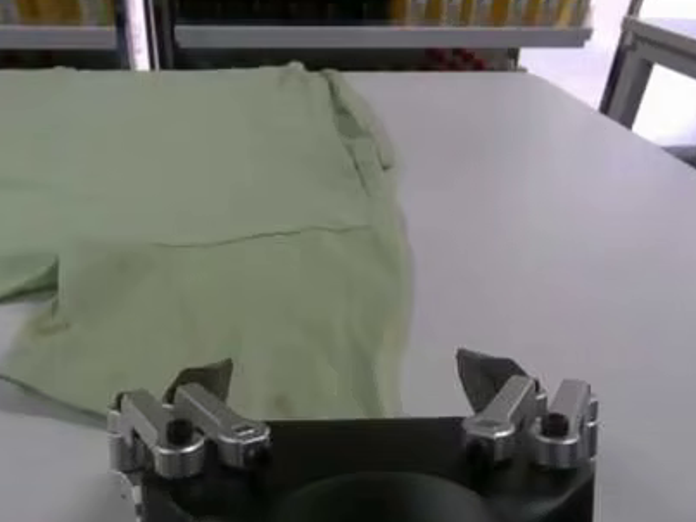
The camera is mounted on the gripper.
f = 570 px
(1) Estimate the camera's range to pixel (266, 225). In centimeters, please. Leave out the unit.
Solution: 36.5
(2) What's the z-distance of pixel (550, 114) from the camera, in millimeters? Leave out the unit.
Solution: 570
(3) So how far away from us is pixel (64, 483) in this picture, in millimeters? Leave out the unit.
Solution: 207
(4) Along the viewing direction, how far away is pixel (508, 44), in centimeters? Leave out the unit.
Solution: 120.6
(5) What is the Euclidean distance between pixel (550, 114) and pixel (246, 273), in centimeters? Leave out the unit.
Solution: 39.0
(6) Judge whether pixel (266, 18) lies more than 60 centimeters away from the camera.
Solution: Yes.
